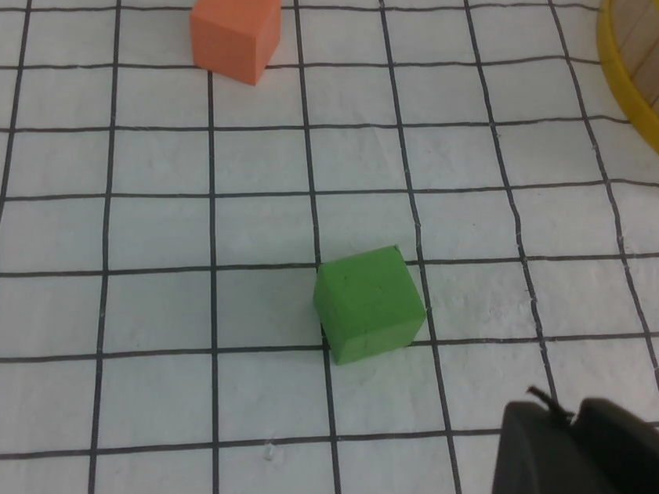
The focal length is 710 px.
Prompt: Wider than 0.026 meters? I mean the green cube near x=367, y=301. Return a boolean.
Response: true

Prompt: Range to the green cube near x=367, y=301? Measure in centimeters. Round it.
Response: It's about 29 centimeters away.

